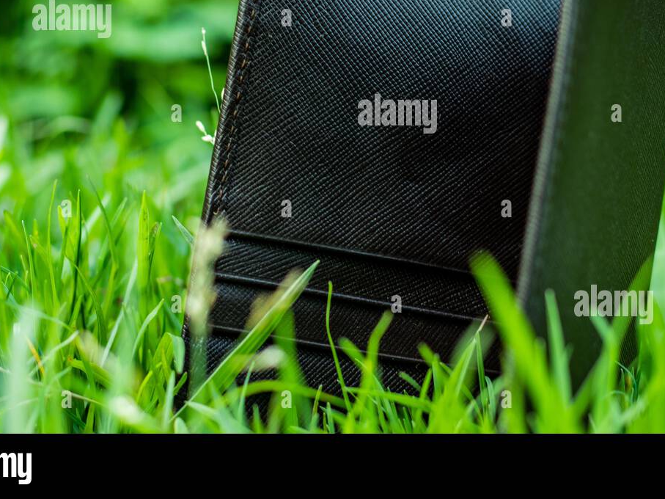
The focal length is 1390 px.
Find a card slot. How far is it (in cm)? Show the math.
Position in the image: (343, 323)
Opposite edges: (215, 304), (495, 343)
Size in pixels = √((495 − 215)² + (343 − 304)²) = 283 px
True size ≈ 5.9 cm
Distance from the camera = focal length × true size ÷ size in pixels = 1390 × 5.9 ÷ 283 = 29.0 cm
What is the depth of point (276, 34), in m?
0.291
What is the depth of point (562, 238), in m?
0.248
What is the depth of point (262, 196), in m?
0.291
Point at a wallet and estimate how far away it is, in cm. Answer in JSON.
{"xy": [438, 131], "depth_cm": 29.2}
